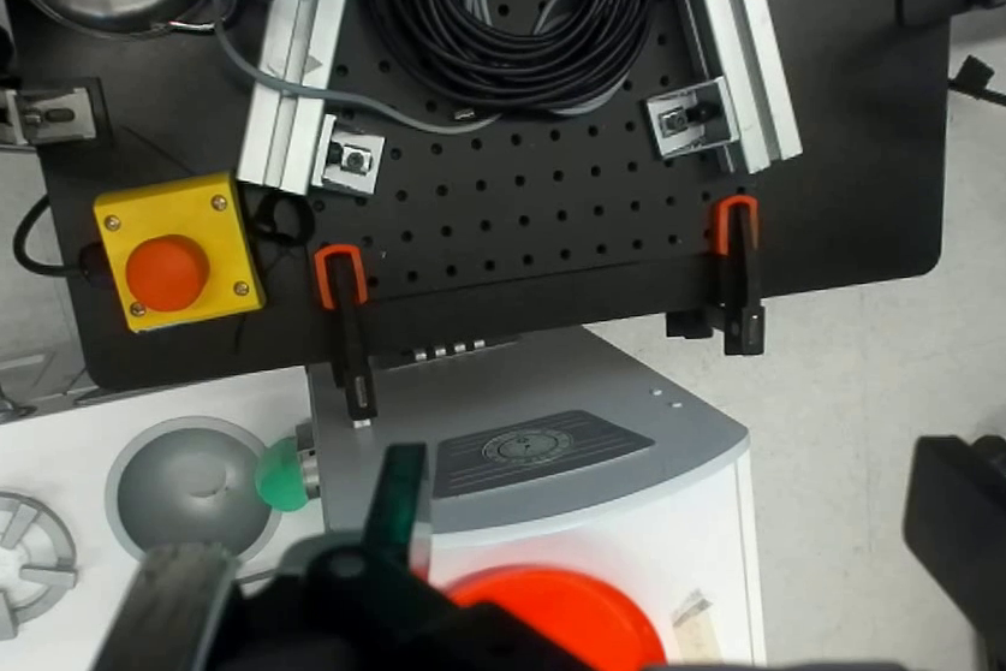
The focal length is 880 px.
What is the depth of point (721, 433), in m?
0.522
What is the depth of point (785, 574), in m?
1.552
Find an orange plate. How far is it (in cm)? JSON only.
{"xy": [570, 605], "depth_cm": 52.7}
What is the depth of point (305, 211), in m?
0.532
